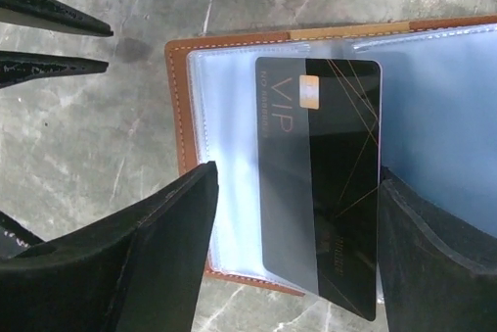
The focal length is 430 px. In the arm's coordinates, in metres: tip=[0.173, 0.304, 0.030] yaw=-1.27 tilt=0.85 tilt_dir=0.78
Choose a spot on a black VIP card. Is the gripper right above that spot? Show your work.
Black VIP card: at (319, 93)
Going straight down, the gripper lands at: (294, 172)
Offset right in the image ≈ 0.011 m
Offset up in the image ≈ 0.028 m
Image right, in the arm's axes = (cos(yaw), sin(yaw)) = (cos(-1.27), sin(-1.27)) = (0.296, -0.955)
Image up, in the arm's axes = (-sin(yaw), cos(yaw)) = (0.955, 0.296)
Move = offset right · image right + offset up · image up = 0.011 · (0.296, -0.955) + 0.028 · (0.955, 0.296) = (0.030, -0.002) m
Goal = tip + move = (0.173, 0.304) + (0.030, -0.002) = (0.203, 0.302) m
Distance to move = √(0.030² + (-0.002)²) = 0.030 m
Lined up (within 0.02 m)? 0.030 ≥ 0.02, so no
